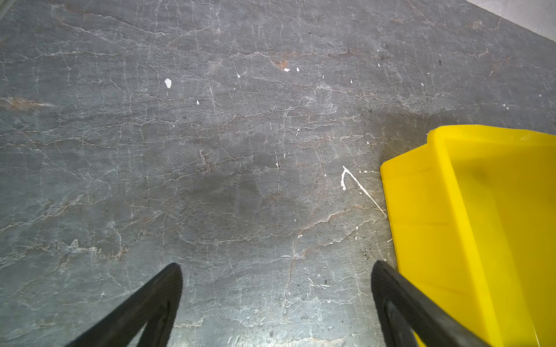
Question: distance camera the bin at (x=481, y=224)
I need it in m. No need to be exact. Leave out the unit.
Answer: 0.23

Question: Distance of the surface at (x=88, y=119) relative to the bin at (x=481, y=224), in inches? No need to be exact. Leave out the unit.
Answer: 17

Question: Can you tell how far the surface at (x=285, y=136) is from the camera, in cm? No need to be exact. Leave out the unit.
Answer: 21

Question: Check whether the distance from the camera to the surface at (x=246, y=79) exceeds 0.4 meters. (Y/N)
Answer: N.

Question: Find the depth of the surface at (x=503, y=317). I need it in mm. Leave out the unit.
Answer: 212

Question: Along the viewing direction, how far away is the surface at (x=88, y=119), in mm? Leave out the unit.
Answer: 172

